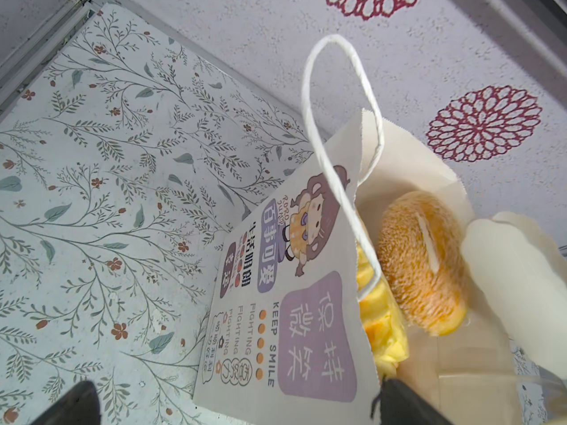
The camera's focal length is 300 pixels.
Aligning the TCP with the small yellow bun at 421,260 requires a shift to the right.
From where the picture was taken, the small yellow bun at 421,260 is about 214 millimetres away.
